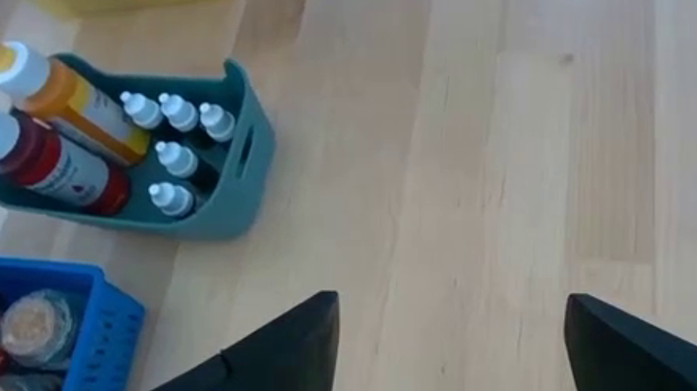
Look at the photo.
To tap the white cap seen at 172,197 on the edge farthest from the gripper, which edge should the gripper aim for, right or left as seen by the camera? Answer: left
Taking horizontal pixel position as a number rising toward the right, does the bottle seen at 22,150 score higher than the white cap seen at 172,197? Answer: no
